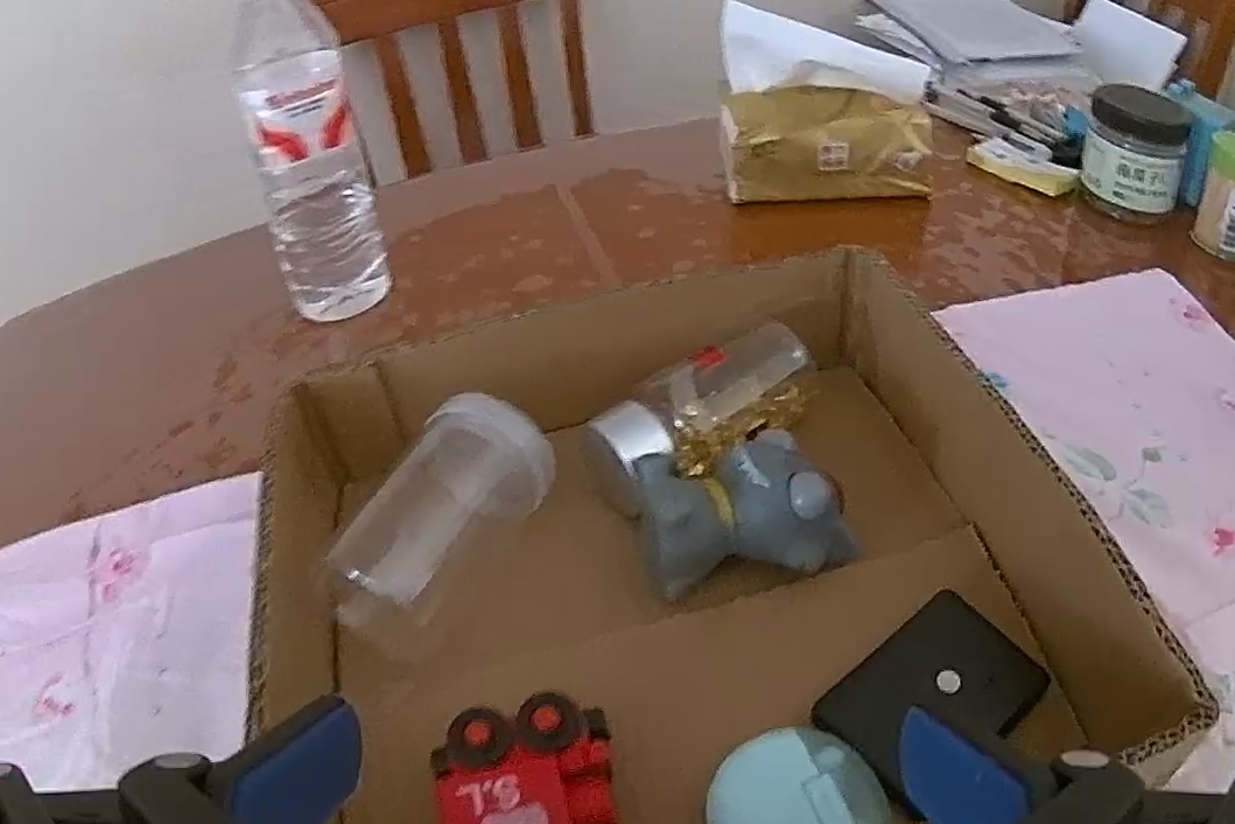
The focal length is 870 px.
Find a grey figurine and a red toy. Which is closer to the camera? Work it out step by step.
Grey figurine: at (787, 510), depth ≈ 28.6 cm
Red toy: at (521, 789), depth ≈ 22.9 cm
Compare the depths: 22.9 < 28.6
Closer: red toy
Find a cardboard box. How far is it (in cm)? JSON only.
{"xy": [955, 494], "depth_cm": 31.6}
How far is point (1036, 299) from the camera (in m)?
0.429
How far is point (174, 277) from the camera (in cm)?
55.5
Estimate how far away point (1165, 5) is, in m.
0.996
